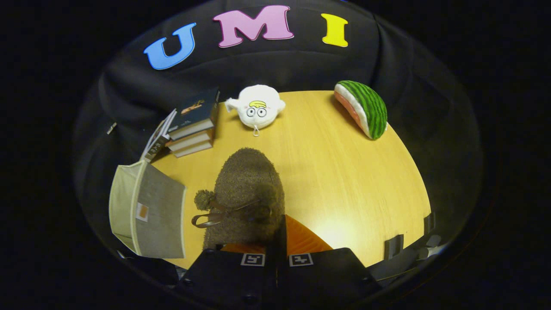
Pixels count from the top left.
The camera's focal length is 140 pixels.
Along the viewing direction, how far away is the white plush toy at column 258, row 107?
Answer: 40.1 cm
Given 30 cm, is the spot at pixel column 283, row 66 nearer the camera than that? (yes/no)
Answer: no
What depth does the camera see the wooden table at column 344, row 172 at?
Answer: 33.8 cm
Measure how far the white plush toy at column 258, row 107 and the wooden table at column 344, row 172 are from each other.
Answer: 32.9 cm
